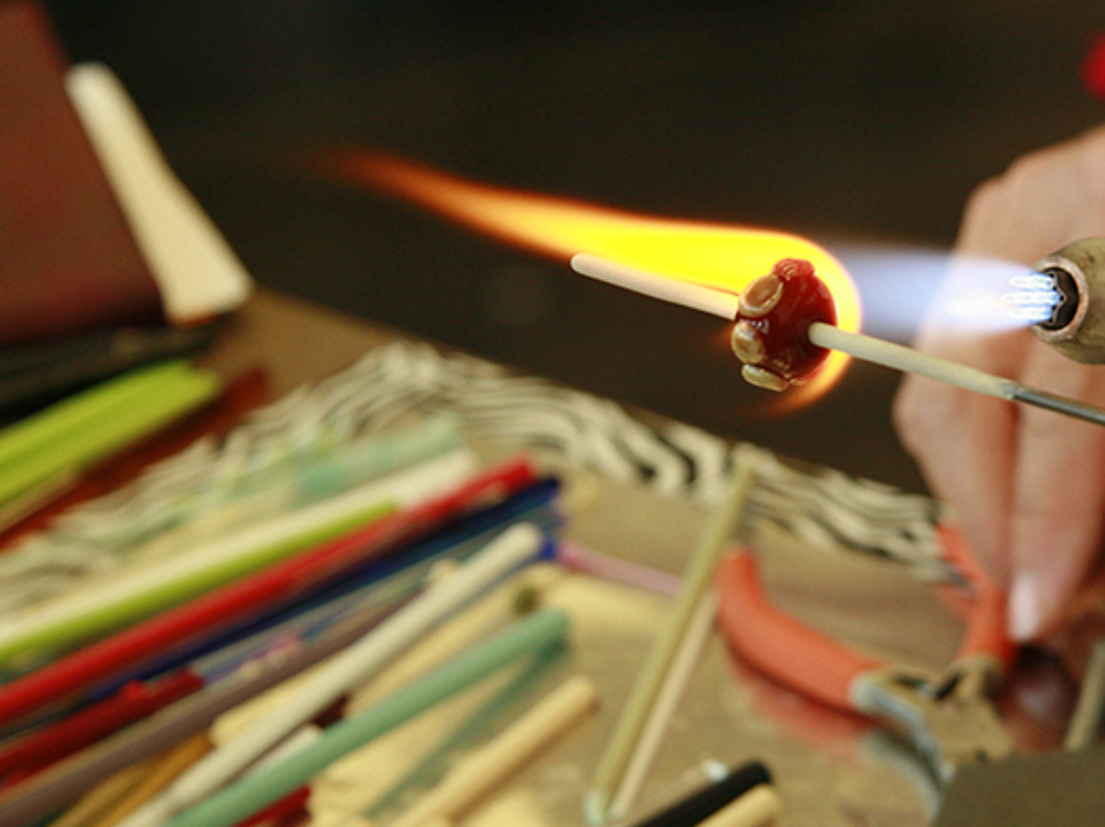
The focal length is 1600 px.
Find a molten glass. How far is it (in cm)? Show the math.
Pixel: (782, 326)
Endpoints: (768, 388), (799, 260)
Apparent span = sqrt((799 - 768)^2 + (388 - 260)^2) = 132 px
True span ≈ 1.9 cm
Distance from the camera = focal length * true span / apparent span = 1600 * 1.9 / 132 = 23.0 cm
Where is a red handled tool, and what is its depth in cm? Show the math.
Pixel: (873, 682)
Endpoints: (718, 610), (1010, 736)
Apparent span = sqrt((1010 - 718)^2 + (736 - 610)^2) = 318 px
True span ≈ 7.3 cm
Distance from the camera = focal length * true span / apparent span = 1600 * 7.3 / 318 = 36.7 cm
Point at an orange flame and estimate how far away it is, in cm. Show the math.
Pixel: (614, 239)
Endpoints: (332, 160), (859, 309)
Apparent span = sqrt((859 - 332)^2 + (309 - 160)^2) = 548 px
True span ≈ 10.0 cm
Distance from the camera = focal length * true span / apparent span = 1600 * 10.0 / 548 = 29.2 cm
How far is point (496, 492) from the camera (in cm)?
44.5
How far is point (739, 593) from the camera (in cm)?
40.5
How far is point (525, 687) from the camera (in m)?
0.384
